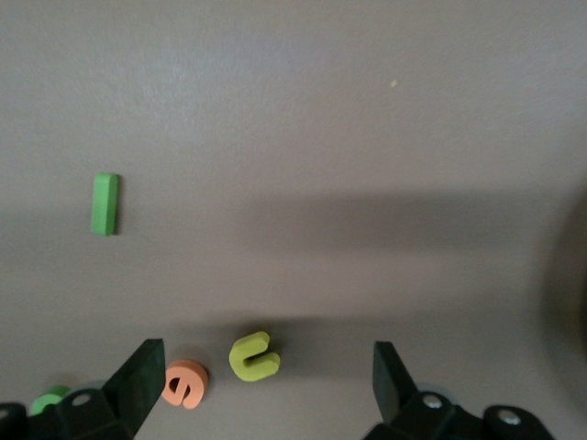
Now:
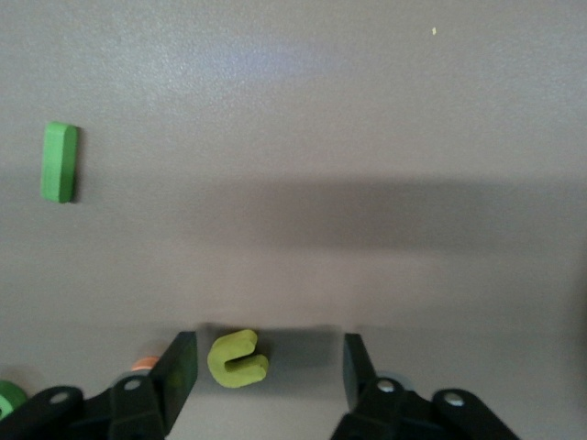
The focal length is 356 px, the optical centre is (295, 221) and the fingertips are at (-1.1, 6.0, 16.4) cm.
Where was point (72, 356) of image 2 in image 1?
[116, 361]
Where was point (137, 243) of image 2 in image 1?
[167, 264]
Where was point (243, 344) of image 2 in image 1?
[258, 343]
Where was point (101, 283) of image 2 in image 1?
[139, 299]
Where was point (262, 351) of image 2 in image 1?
[274, 349]
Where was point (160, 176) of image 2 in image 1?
[185, 209]
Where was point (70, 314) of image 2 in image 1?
[114, 326]
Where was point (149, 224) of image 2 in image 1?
[176, 248]
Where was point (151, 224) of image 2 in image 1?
[179, 248]
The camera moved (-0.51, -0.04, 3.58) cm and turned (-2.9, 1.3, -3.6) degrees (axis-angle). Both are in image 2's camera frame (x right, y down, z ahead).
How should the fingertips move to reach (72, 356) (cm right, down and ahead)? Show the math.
Match in image 1: (116, 361)
Lens distortion: small
Corrected for the turn = (116, 361) rotated by (2.9, -1.3, 3.6) degrees = (101, 331)
Disparity in x = 101 - 72 = 29 px
Pixels from centre = 101 - 295 = -194 px
Depth = (focal length * move right - pixels from centre * move ahead) / disparity = (356 * (-0.51) - (-194) * 3.58) / 29 = (-181.56 - (-694.52)) / 29 = 512.96 / 29 = 17.7 cm
Right of the camera = (x - centre x) * depth / focal length = (72 - 295) * 17.7 / 356 = -11.1 cm
Down from the camera = (y - centre y) * depth / focal length = (356 - 221) * 17.7 / 356 = 6.7 cm
From the fingertips = (right, down, depth) - fingertips = (-11.1, 6.7, 17.7) - (-1.1, 6.0, 16.4) = (-10.0, 0.7, 1.3) cm
Would closing now pinch that exact spot? no
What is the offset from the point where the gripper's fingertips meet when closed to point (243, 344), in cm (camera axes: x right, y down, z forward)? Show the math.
Match in image 1: (258, 343)
Lens distortion: small
Corrected for the turn = (258, 343) rotated by (2.9, -1.3, 3.6) degrees = (244, 321)
Disparity in y = 321 - 344 = -23 px
Pixels from centre = 321 - 221 = 100 px
Depth = (focal length * move down - pixels from centre * move ahead) / disparity = (356 * (-0.04) - 100 * 3.58) / (-23) = (-14.24 - 358) / (-23) = -372.24 / (-23) = 16.2 cm
Right of the camera = (x - centre x) * depth / focal length = (243 - 295) * 16.2 / 356 = -2.4 cm
Down from the camera = (y - centre y) * depth / focal length = (344 - 221) * 16.2 / 356 = 5.6 cm
From the fingertips = (right, down, depth) - fingertips = (-2.4, 5.6, 16.2) - (-1.1, 6.0, 16.4) = (-1.3, -0.4, -0.2) cm
Would closing now pinch that exact spot? yes
